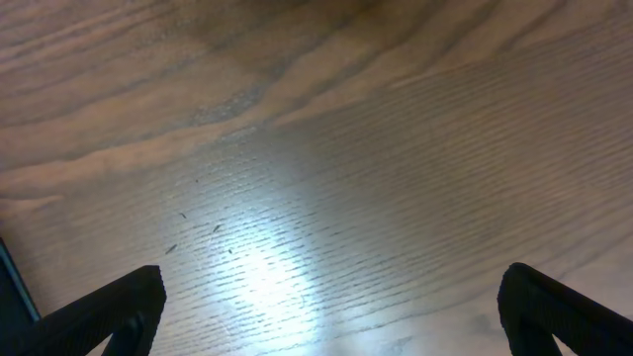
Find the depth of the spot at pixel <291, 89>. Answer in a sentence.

The picture puts the spot at pixel <291, 89> at a depth of 7.5 inches.

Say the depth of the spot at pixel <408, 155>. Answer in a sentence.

The camera's distance to the spot at pixel <408, 155> comes out to 8.0 inches.

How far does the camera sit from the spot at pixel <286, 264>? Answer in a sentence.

The picture puts the spot at pixel <286, 264> at a depth of 8.7 inches.

